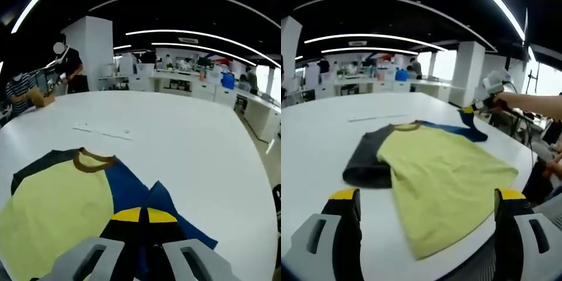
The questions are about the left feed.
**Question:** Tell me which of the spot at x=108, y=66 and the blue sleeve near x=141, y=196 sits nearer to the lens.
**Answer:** Between the spot at x=108, y=66 and the blue sleeve near x=141, y=196, the one more in the foreground is the blue sleeve near x=141, y=196.

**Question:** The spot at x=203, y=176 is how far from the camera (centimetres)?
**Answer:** The depth of the spot at x=203, y=176 is 24.7 cm.

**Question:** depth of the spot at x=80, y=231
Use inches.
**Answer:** The estimated depth of the spot at x=80, y=231 from the camera is 5.7 in.

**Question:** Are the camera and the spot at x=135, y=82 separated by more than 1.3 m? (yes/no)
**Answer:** yes

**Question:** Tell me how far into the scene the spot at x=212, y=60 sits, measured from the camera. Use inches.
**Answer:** The spot at x=212, y=60 lies at roughly 150.9 in from the camera.

